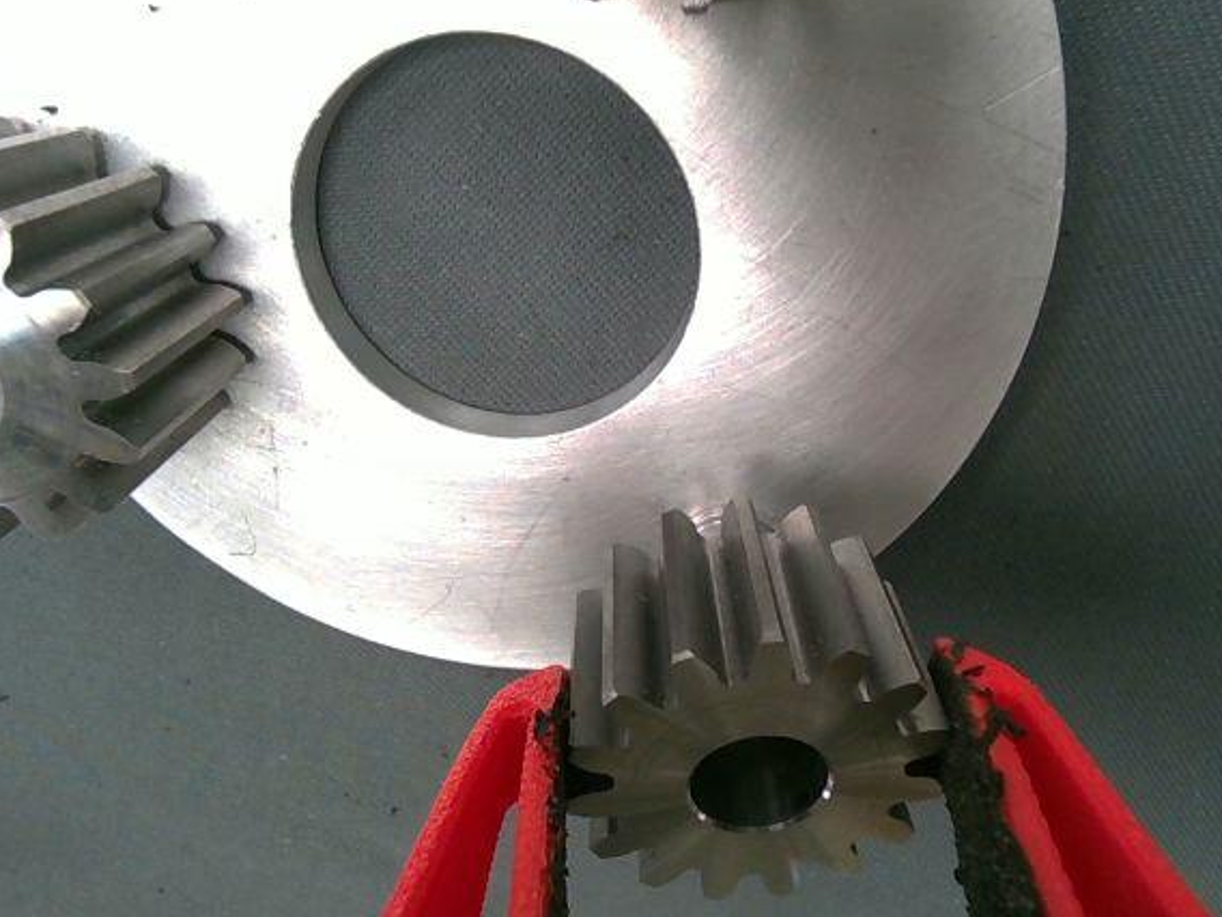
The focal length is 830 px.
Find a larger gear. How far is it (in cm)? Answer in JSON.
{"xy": [758, 711], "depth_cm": 8.3}
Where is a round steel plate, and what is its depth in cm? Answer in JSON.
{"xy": [863, 115], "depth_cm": 9.5}
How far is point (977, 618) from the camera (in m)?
0.14
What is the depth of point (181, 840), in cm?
16.8
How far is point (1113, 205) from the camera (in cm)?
10.6
